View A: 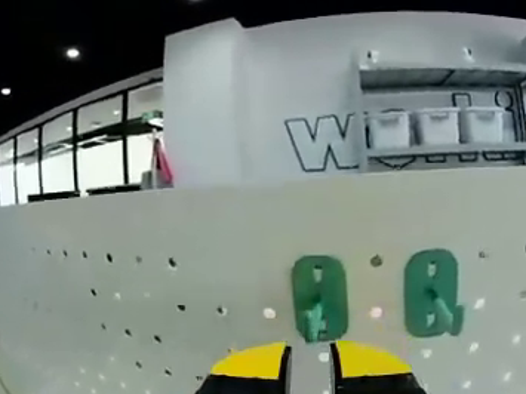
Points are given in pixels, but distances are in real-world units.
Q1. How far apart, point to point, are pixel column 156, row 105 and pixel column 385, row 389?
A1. Looks like 12.5 feet.

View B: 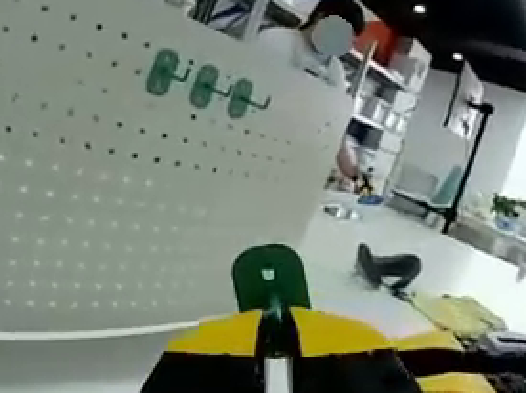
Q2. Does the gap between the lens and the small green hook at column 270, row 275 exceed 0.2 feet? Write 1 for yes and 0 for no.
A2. 1

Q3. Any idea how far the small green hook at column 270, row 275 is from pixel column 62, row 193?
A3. They're about 0.9 feet apart.

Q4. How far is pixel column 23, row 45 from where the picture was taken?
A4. It's roughly 0.9 feet from the lens.

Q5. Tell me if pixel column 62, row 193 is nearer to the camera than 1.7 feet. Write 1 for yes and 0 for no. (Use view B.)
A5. 1

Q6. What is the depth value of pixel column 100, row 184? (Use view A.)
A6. I'd estimate 12.5 feet.

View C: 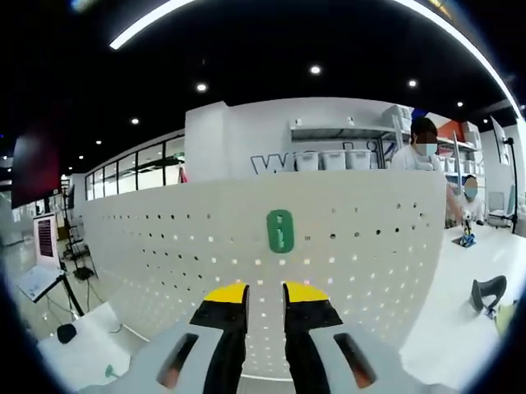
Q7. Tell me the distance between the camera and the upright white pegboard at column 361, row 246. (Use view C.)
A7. 0.5 feet from the camera.

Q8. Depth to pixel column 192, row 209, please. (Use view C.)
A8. Roughly 0.6 feet from the viewpoint.

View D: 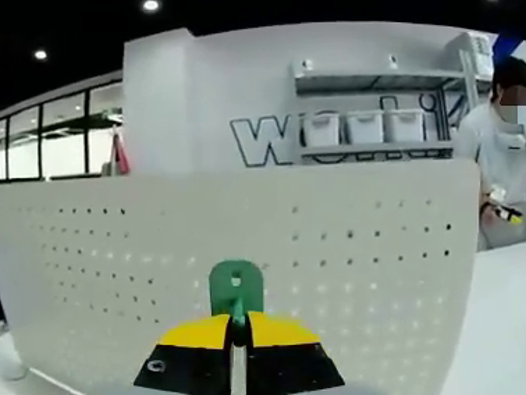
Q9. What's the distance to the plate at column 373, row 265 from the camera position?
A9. Its depth is about 0.9 feet.

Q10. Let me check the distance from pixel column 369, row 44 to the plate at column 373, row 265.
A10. The distance is about 9.5 feet.

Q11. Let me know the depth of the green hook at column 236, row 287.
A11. Maybe 0.4 feet.

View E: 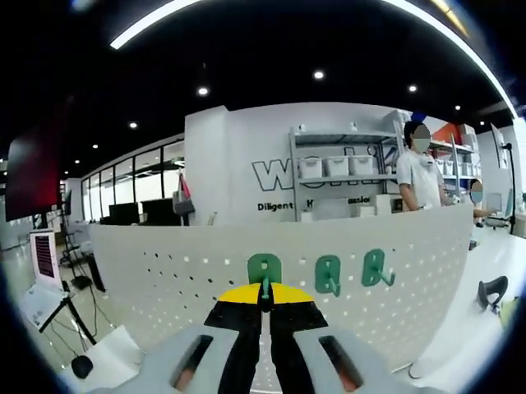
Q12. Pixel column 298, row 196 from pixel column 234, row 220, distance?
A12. About 3.6 feet.

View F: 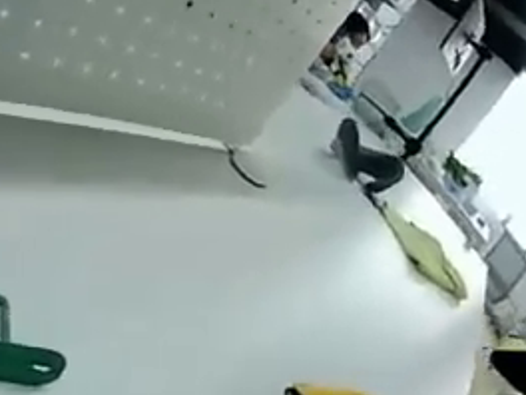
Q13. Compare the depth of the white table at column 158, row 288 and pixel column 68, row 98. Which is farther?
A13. Pixel column 68, row 98 sits farther back.

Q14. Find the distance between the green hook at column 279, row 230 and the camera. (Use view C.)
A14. About 0.6 feet from the camera.

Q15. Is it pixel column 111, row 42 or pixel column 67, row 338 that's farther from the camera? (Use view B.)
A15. That's pixel column 67, row 338.

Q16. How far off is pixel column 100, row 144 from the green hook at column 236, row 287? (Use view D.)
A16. About 13.1 feet.

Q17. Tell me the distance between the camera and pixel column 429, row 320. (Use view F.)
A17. I'd estimate 1.9 feet.

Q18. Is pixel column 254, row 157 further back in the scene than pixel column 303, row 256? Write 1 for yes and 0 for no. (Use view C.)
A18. 1

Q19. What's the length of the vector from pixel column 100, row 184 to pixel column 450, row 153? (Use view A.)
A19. roughly 13.3 feet

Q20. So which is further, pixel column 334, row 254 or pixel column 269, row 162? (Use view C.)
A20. Pixel column 269, row 162 is further away.

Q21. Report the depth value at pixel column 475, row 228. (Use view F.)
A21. Close to 10.2 feet.

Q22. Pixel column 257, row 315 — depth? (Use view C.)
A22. Roughly 0.6 feet from the viewpoint.

